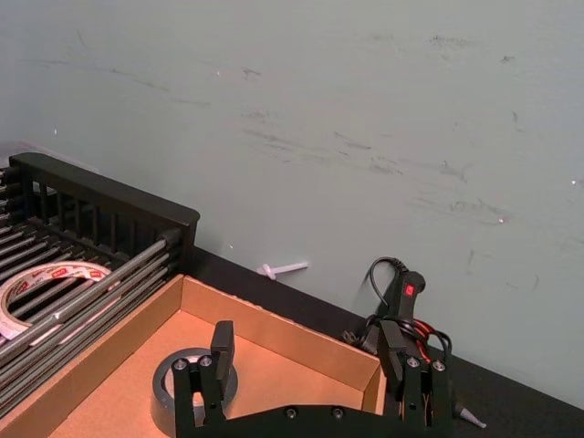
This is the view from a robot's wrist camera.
Estimate how far from the lens the silver tape at x=161, y=407 is. A rough figure will do.
Roughly 238 millimetres.
Estimate how far from the lens the spot at x=401, y=232 is. A rough figure will do.
Roughly 364 millimetres.
Estimate how far from the lens the spot at x=491, y=184 is. A rough figure will do.
Roughly 320 millimetres.
Estimate how far from the lens the spot at x=328, y=167 is. A rough figure will do.
Roughly 369 millimetres.
Estimate how far from the lens the spot at x=438, y=234 is. A rough figure will do.
Roughly 351 millimetres.
Estimate how far from the lens the spot at x=342, y=251 is. A rough figure will do.
Roughly 396 millimetres.
Of the spot at x=488, y=328 and the spot at x=39, y=18, which has the smaller depth?
That's the spot at x=488, y=328.
